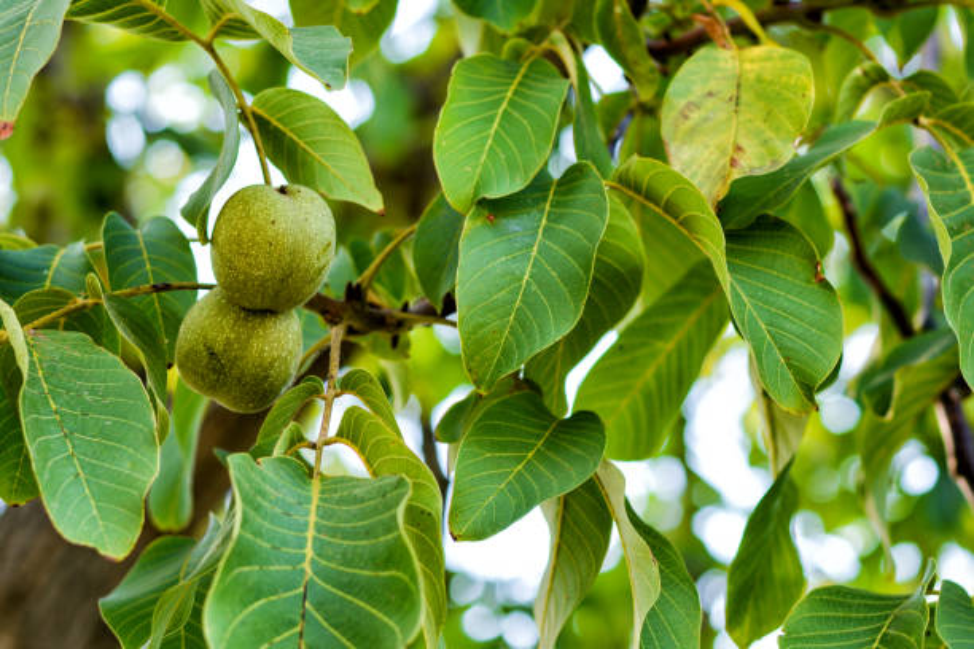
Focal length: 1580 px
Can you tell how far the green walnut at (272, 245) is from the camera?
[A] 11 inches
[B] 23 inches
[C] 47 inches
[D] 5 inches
B

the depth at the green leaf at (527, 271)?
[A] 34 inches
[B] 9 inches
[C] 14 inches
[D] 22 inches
D

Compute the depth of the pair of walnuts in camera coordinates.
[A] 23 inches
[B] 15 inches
A

